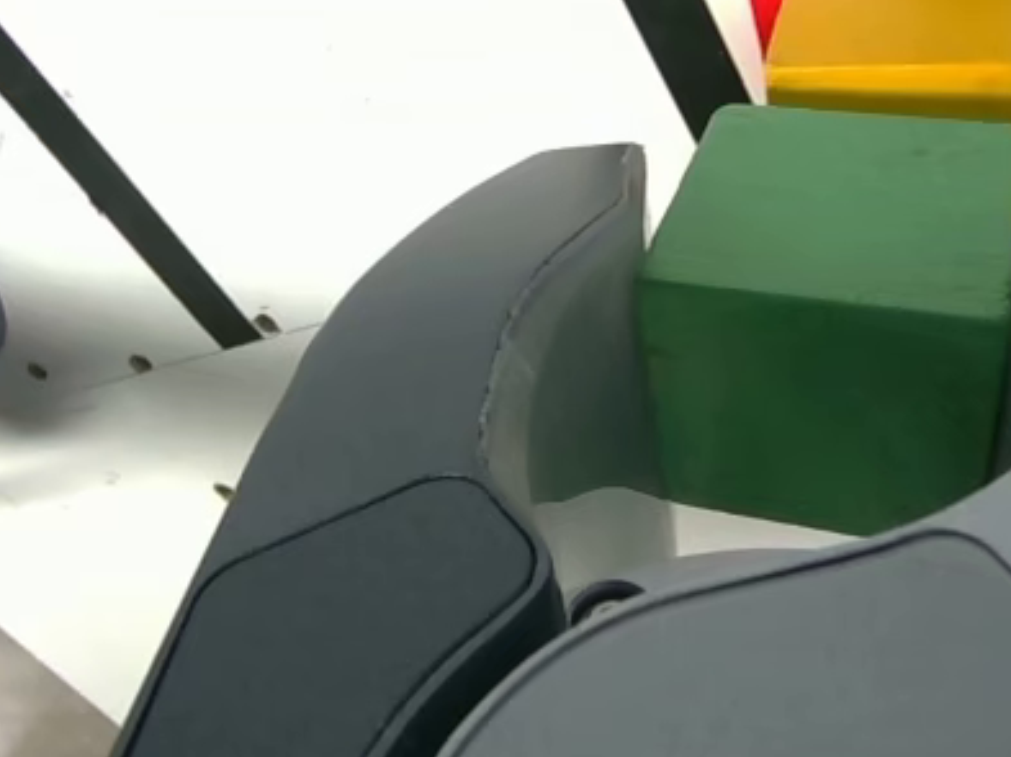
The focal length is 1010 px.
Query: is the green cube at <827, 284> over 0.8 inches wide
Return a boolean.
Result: true
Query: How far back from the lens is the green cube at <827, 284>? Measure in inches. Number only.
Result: 4.0
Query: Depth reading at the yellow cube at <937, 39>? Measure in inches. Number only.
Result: 5.7
